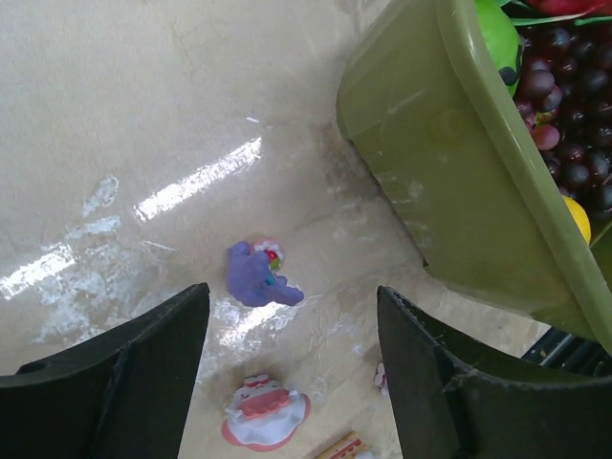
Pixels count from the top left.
In a y-up frame laid over the photo, is the y component of the offset vector from the small purple figurine at <251, 282> toward the green fruit at <502, 38> negative or positive?
[a] positive
[b] negative
a
With columns numbered from the right edge, is the column shift that would bring the green fruit at <502, 38> to the centre negative or positive?
[a] positive
[b] negative
a
